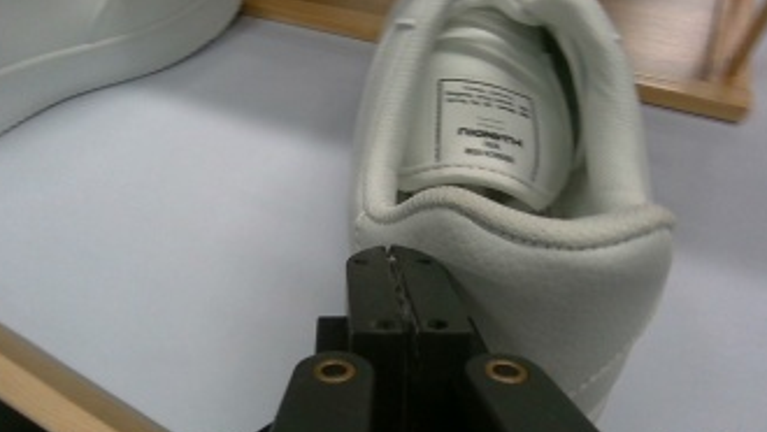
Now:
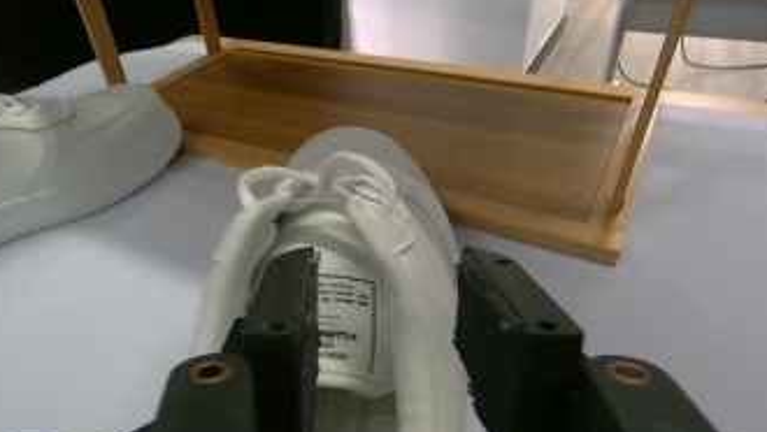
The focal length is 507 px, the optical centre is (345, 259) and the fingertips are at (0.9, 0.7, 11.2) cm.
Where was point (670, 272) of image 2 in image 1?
out of view
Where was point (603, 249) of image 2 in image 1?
[727, 105]
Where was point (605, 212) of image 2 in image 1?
[726, 71]
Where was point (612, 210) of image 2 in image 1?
[733, 69]
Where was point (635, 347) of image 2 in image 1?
out of view
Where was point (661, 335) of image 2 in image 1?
out of view
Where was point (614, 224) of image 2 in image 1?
[737, 82]
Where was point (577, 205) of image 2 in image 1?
[689, 66]
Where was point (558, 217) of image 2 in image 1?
[672, 75]
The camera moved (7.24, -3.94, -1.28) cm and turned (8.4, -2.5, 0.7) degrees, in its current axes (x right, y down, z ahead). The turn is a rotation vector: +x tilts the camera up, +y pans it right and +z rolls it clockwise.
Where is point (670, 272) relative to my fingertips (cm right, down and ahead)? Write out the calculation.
In image 1: out of view, so can't triangulate
Estimated depth ≈ 27.6 cm
Right of the camera ≈ 17.9 cm
Down from the camera ≈ 0.7 cm
From the fingertips = (right, down, depth) − fingertips = (17.9, 0.7, 27.6) − (0.9, 0.7, 11.2) = (17.0, 0.0, 16.4) cm
Is that point where the fingertips would close? no
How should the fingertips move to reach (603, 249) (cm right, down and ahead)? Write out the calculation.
In image 1: (727, 105)
Lens distortion: small
With the camera's turn undone = (727, 105) rotated by (-8.4, 2.5, -0.7) degrees = (747, 175)
Parallax in x = 747 − 603 = 144 px
Pixels from centre = 747 − 345 = 402 px
Depth = (focal length × move right − pixels from centre × move ahead) ÷ parallax = (507 × 7.24 − 402 × (-1.28)) ÷ 144 = (3670.68 − (-514.56)) ÷ 144 = 4185.24 ÷ 144 = 29.1 cm
Right of the camera = (x − centre x) × depth ÷ focal length = (603 − 345) × 29.1 ÷ 507 = 14.8 cm
Down from the camera = (y − centre y) × depth ÷ focal length = (249 − 259) × 29.1 ÷ 507 = -0.6 cm
From the fingertips = (right, down, depth) − fingertips = (14.8, -0.6, 29.1) − (0.9, 0.7, 11.2) = (13.9, -1.3, 17.9) cm
Is that point where the fingertips would close? no
